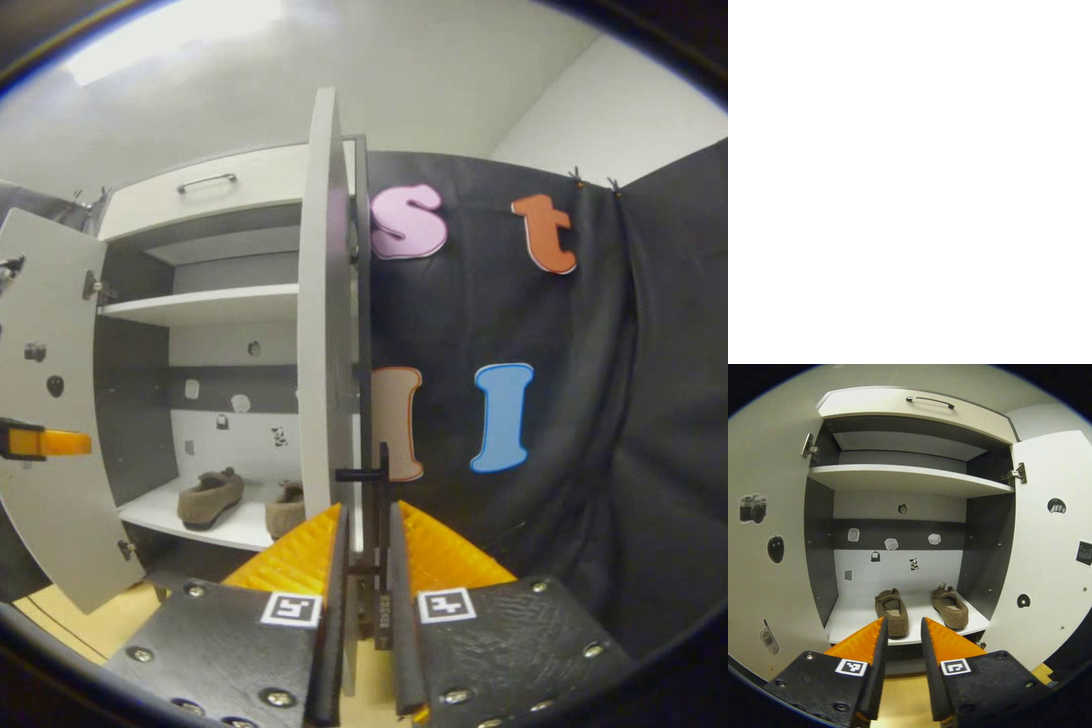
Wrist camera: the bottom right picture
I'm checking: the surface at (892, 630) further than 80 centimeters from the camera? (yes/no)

No

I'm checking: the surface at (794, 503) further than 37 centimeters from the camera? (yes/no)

No

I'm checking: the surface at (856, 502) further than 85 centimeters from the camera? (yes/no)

No

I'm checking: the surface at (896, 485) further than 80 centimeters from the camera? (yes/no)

No

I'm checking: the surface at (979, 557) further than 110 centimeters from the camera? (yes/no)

No

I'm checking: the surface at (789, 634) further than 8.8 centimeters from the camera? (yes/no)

Yes

